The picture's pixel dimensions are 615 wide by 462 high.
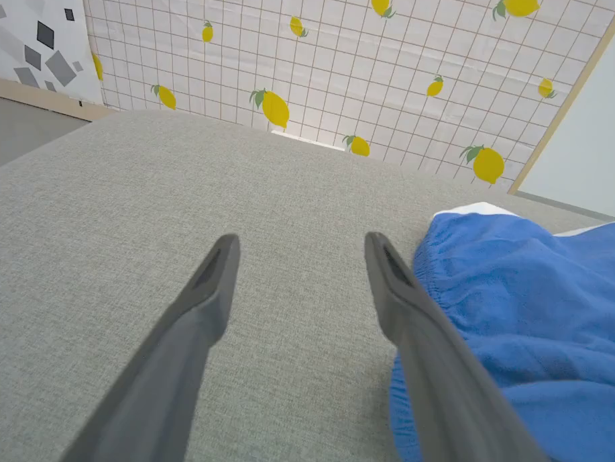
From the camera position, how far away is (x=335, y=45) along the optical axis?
0.78m

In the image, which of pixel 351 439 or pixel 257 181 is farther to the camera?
pixel 257 181

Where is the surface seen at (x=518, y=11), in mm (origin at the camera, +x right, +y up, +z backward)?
(441, 459, -677)

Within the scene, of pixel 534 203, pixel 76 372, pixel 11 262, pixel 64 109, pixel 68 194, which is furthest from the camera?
pixel 64 109

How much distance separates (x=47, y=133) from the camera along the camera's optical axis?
3.250 ft

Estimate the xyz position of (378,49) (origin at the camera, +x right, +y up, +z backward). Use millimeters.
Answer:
(167, 430, -772)

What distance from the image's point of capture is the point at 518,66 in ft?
2.42

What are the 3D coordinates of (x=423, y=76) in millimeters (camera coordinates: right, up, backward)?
(276, 371, -788)

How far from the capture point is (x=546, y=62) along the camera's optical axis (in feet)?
2.37

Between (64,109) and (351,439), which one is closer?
(351,439)

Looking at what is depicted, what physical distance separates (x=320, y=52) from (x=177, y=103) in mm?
453

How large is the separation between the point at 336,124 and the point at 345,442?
2.753 feet

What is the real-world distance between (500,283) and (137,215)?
27.3cm

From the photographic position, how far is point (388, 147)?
2.985 ft

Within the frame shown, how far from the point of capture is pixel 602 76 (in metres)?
0.85

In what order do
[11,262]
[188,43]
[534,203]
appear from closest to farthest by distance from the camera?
[11,262]
[534,203]
[188,43]

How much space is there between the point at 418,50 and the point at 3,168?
804mm

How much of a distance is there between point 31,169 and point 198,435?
0.975 ft

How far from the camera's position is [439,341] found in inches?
2.96

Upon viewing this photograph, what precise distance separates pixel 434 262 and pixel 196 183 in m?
0.22

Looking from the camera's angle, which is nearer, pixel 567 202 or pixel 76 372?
pixel 76 372

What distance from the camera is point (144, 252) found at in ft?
0.76

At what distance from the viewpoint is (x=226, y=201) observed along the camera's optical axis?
29.2 centimetres
